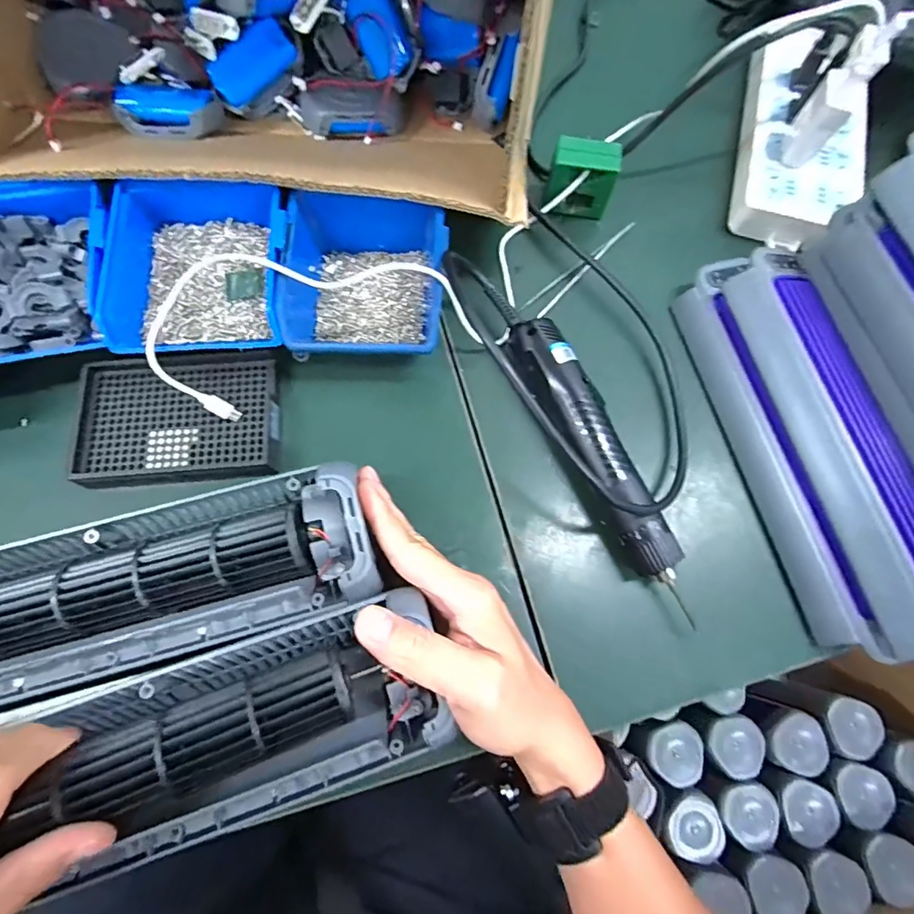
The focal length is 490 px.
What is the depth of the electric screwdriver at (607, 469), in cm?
34.6
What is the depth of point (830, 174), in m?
0.425
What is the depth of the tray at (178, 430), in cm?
35.3
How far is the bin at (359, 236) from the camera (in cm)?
36.9
